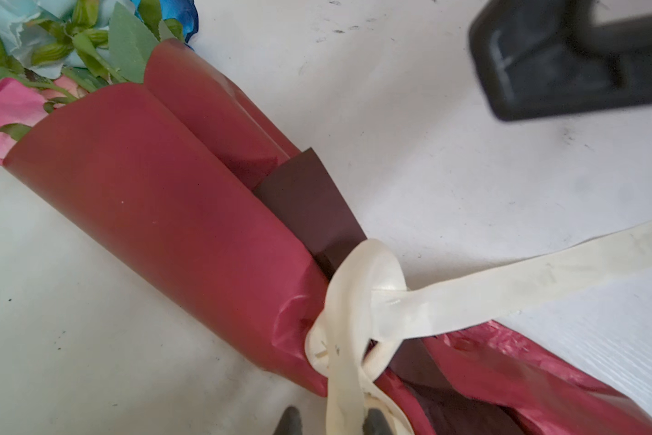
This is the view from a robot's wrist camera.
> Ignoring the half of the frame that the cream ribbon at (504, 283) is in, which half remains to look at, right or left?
left
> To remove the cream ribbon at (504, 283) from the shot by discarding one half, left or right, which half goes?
right
